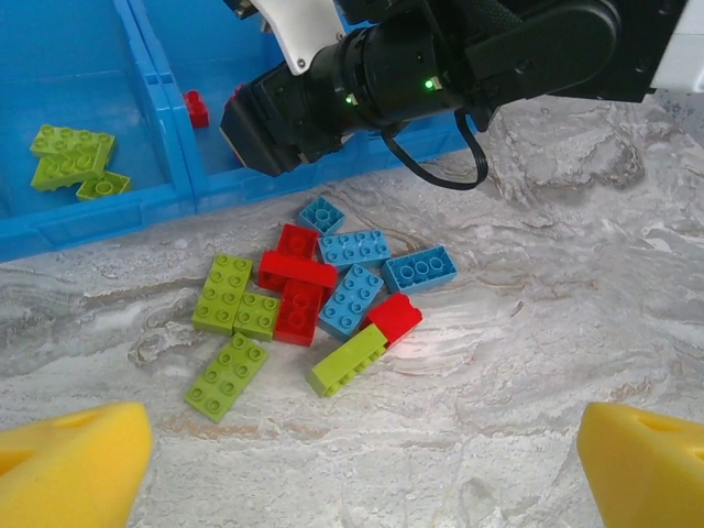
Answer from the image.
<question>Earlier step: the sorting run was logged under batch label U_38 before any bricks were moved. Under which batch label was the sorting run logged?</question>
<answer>Batch label U_38</answer>
<question>Along the viewing direction, how far away is point 178,501 (cm)?</question>
<answer>29.0</answer>
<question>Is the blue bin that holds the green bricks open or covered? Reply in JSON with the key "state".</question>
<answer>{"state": "open"}</answer>
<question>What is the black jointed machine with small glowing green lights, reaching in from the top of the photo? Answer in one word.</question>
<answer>Robot</answer>
<question>Give me the range from the camera to point 69,306. I need it in cm.</question>
<answer>33.7</answer>
<question>Which one's nearer, the table at 528,330 or point 614,227?</question>
<answer>table at 528,330</answer>
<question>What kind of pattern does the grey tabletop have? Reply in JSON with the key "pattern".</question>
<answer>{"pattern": "marbled"}</answer>
